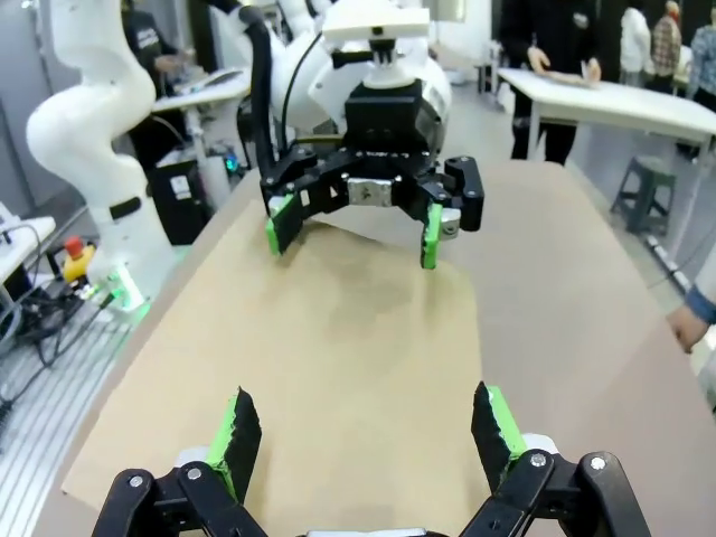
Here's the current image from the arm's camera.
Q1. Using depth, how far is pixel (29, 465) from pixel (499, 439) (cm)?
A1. 63.7 centimetres.

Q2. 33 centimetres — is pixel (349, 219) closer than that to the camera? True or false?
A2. False.

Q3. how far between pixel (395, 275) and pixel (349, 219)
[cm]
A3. 29.1 centimetres.

